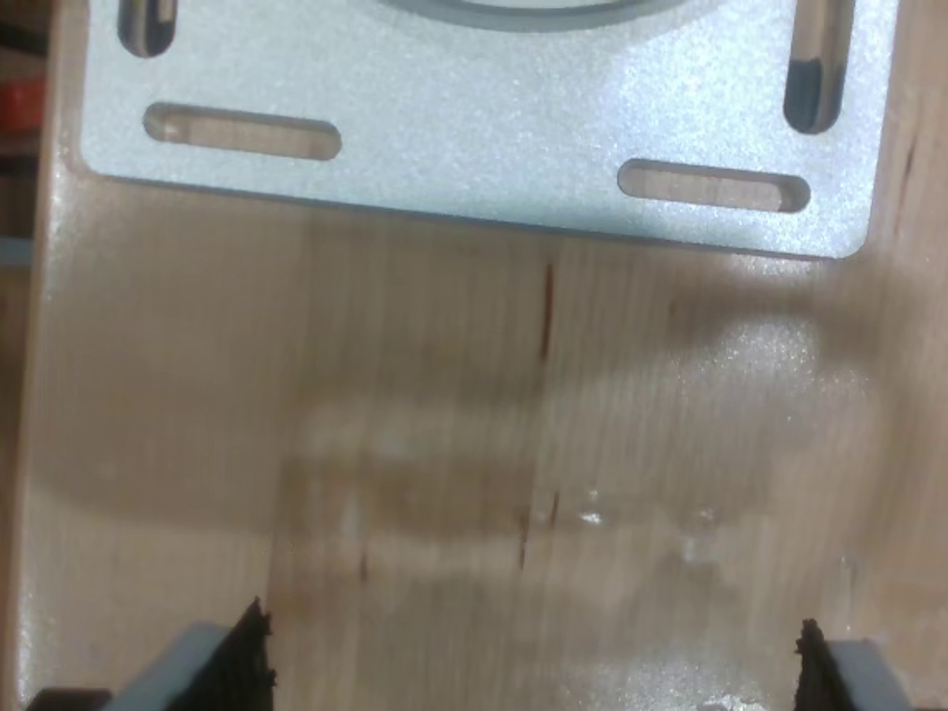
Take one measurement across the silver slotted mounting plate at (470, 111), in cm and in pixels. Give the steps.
Real span ≈ 13.4 cm
Opposite edges: (83, 128), (880, 128)
Apparent span = 880 - 83 = 797 px
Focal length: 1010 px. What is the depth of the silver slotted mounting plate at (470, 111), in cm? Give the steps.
Distance from the camera = focal length × real span / apparent span = 1010 × 13.4 / 797 = 17.0 cm
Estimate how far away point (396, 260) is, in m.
0.175
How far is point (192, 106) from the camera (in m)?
0.170
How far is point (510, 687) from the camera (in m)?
0.184
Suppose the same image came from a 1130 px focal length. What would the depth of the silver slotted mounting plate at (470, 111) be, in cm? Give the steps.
Distance from the camera = focal length × real span / apparent span = 1130 × 13.4 / 797 = 19.0 cm
